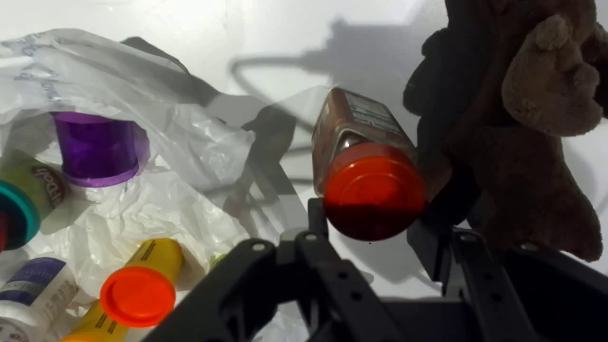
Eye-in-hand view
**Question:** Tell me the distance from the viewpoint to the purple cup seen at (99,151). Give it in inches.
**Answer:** Looking through the camera, the purple cup seen at (99,151) is about 8.8 in away.

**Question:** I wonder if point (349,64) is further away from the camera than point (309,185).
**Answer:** no

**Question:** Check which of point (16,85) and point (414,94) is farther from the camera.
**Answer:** For point (16,85) versus point (414,94), the deeper object is point (414,94).

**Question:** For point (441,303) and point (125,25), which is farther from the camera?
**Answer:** Of point (441,303) and point (125,25), the one with the larger depth is point (125,25).

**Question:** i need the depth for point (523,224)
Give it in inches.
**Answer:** Measured from the camera, point (523,224) is 8.2 in away.

